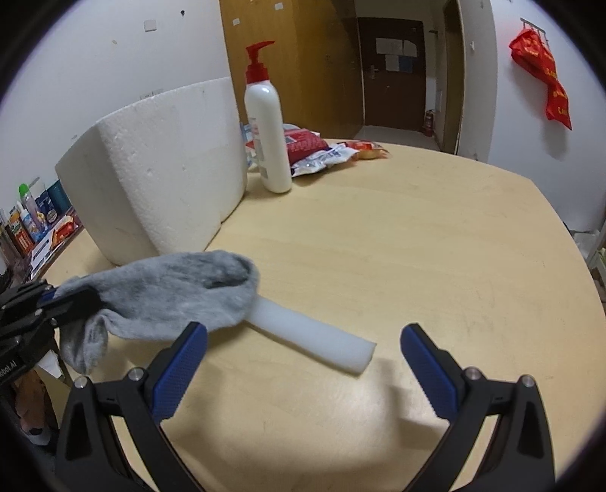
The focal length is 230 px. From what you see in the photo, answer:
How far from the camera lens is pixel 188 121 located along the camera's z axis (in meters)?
0.167

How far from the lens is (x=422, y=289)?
0.164 metres

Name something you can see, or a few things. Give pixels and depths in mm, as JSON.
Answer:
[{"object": "wooden table", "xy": [416, 235], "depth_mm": 209}, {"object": "white pump bottle", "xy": [267, 133], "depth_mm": 235}, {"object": "white foam stick", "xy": [314, 339], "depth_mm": 133}]

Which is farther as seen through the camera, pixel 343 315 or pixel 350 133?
pixel 350 133

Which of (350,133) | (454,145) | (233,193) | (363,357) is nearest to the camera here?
(363,357)

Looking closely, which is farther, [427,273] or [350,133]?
[350,133]

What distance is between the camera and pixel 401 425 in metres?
0.097

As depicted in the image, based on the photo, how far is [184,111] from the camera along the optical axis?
0.158 metres

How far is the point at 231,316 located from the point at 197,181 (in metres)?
0.139

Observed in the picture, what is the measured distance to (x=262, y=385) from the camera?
0.126 meters

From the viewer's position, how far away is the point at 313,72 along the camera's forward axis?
137.5 centimetres

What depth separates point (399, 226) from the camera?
0.221 meters

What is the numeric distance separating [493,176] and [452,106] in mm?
2502

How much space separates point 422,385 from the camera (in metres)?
0.079

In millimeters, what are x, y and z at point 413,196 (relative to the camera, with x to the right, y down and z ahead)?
(137, -76, 261)

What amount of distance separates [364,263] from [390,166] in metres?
0.223

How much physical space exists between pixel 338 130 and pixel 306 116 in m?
0.899

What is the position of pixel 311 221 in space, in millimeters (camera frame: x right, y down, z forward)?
(8, -38, 241)
